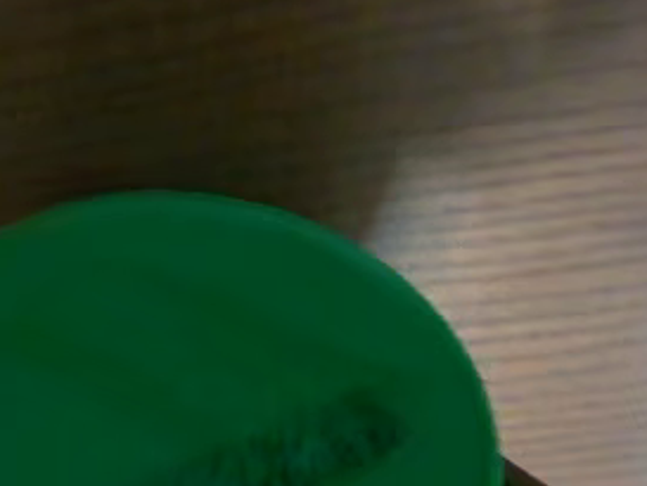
The spot at pixel (x=593, y=74) has a depth from the camera of 11cm.
The scene depth at the spot at pixel (x=39, y=333) is 8cm.
The spot at pixel (x=74, y=67) sits 9cm from the camera.
Of the spot at pixel (x=152, y=437) and the spot at pixel (x=27, y=133), nearest the camera position is the spot at pixel (x=152, y=437).
The estimated depth of the spot at pixel (x=231, y=413) from the camera is 8cm.
